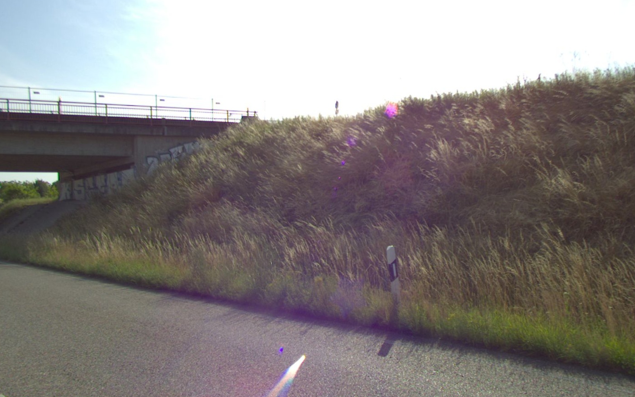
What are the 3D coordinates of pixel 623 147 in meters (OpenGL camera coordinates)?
(6.64, 1.07, -9.85)

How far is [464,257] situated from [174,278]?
6158 millimetres

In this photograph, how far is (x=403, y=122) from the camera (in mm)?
15661

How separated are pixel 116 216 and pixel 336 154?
10230 millimetres

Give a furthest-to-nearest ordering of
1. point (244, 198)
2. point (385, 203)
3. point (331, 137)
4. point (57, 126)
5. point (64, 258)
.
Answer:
point (57, 126)
point (331, 137)
point (244, 198)
point (64, 258)
point (385, 203)

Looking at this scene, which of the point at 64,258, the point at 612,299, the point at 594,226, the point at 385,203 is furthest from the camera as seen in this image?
the point at 64,258

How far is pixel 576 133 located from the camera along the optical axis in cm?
1112

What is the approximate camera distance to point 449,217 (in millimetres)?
10530

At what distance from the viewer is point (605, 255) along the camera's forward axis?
23.6ft

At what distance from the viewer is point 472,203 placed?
1085 cm

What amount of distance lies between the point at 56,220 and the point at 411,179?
76.7 feet

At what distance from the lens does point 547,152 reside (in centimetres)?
1102

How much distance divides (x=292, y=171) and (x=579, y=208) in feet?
34.4

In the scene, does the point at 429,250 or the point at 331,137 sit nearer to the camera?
the point at 429,250

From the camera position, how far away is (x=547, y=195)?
30.3 ft

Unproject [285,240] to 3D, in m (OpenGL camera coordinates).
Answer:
(-0.89, -1.14, -12.61)

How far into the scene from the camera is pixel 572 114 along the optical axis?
39.3 feet

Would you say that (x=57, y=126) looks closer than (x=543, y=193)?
No

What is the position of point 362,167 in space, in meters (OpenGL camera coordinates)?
(1.45, 0.95, -14.67)

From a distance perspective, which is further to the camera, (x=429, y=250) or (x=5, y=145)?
(x=5, y=145)

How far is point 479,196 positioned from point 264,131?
15.2 metres

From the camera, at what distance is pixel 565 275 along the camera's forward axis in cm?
730

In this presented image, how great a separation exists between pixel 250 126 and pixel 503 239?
63.4ft
